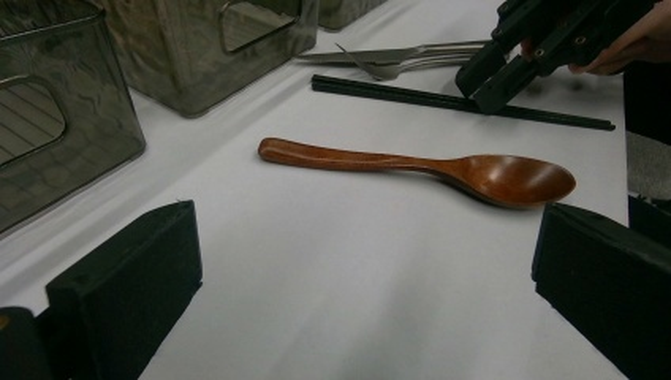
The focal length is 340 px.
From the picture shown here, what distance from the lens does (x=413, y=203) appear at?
0.20 m

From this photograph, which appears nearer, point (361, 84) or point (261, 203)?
point (261, 203)

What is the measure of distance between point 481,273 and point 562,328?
41 millimetres

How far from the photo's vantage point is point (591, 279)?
69 mm

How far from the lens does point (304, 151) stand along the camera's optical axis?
0.686 feet

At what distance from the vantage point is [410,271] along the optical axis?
17.0cm

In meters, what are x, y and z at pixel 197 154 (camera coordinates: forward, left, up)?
(0.207, 0.084, 0.022)

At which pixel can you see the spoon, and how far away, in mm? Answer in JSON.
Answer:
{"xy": [412, 167], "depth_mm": 206}

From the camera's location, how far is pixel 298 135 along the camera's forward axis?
229 millimetres

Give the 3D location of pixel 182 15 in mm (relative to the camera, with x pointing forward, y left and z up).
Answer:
(185, 83, 95)

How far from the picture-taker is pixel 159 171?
195mm

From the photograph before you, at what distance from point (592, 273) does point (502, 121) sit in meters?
0.22

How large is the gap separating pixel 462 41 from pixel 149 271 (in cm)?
34.6

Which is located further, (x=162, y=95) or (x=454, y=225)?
(x=162, y=95)

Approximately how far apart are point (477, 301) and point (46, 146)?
0.692ft

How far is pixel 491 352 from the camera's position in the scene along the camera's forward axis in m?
0.15

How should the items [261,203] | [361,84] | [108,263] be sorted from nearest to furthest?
[108,263] < [261,203] < [361,84]

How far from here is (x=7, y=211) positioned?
0.15 meters
